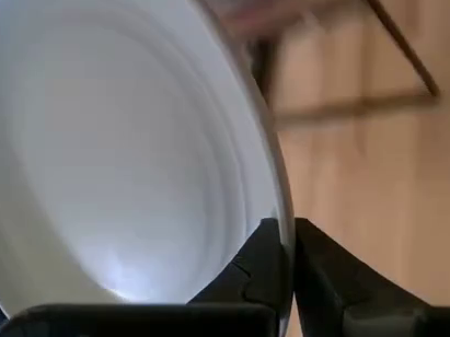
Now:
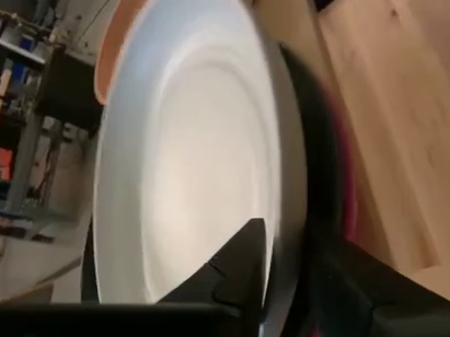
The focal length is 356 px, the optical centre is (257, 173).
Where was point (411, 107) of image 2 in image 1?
out of view
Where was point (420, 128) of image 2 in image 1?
out of view
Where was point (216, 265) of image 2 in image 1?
on the gripper
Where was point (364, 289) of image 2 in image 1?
on the gripper
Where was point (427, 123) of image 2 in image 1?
out of view
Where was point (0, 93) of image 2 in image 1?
out of view
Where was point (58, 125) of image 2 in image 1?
out of view
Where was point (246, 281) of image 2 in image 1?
on the gripper
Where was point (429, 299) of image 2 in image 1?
on the gripper
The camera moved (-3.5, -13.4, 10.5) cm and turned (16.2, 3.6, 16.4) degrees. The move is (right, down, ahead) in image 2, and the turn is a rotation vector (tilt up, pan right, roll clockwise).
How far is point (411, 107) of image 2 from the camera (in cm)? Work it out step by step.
Match in image 1: out of view, so can't triangulate
Estimated depth ≈ 30.8 cm
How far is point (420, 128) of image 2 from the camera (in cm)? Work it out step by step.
Match in image 1: out of view, so can't triangulate
Estimated depth ≈ 29.6 cm
